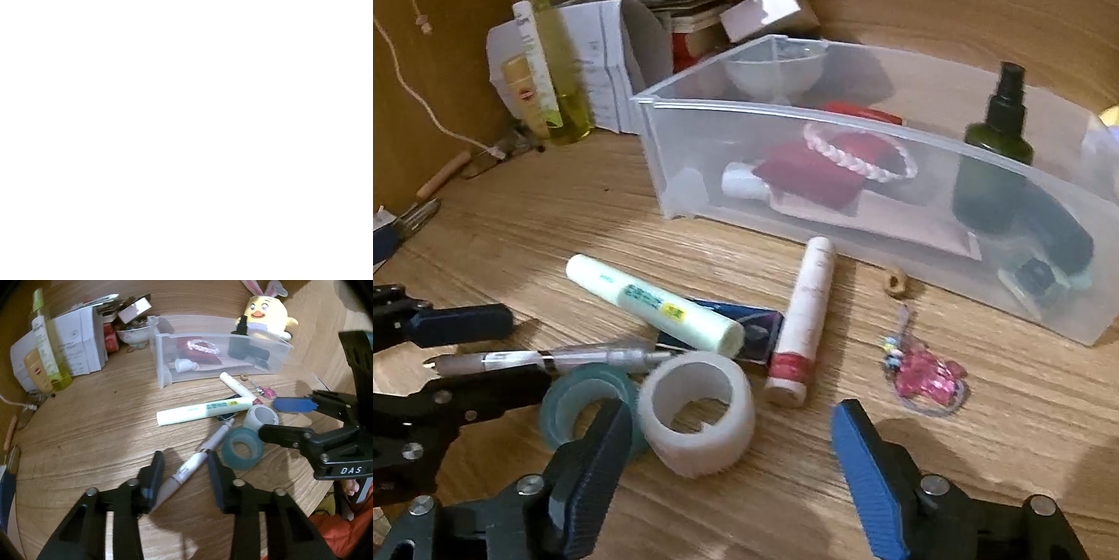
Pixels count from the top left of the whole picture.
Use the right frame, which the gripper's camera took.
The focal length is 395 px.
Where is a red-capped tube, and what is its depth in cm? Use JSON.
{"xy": [801, 320], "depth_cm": 15.0}
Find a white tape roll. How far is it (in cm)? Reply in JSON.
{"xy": [696, 410], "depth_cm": 14.6}
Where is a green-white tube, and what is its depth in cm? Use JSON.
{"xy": [654, 311], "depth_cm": 15.3}
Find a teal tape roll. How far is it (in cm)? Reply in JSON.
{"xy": [584, 397], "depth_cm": 14.3}
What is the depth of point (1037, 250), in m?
0.12
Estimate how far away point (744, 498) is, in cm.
12.1
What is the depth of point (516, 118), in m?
0.41
